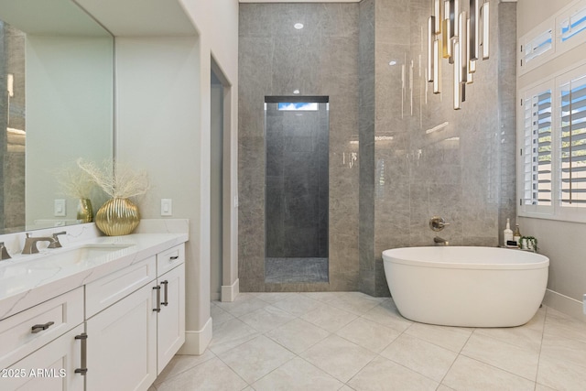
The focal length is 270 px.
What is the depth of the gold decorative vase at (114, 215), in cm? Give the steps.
Endpoints: (94, 217), (140, 217)
Actual span ≈ 31.8 cm
Span in pixels = 140 - 94 = 46 px
Distance from the camera = focal length × actual span / span in pixels = 270 × 31.8 / 46 = 186.7 cm
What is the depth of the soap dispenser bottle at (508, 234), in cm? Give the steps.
Endpoints: (507, 218), (507, 246)
Actual span ≈ 32.0 cm
Span in pixels = 246 - 218 = 28 px
Distance from the camera = focal length × actual span / span in pixels = 270 × 32.0 / 28 = 308.6 cm
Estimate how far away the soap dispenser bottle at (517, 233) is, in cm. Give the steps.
Endpoints: (518, 224), (518, 246)
Actual span ≈ 24.9 cm
Span in pixels = 246 - 224 = 22 px
Distance from the camera = focal length × actual span / span in pixels = 270 × 24.9 / 22 = 305.6 cm
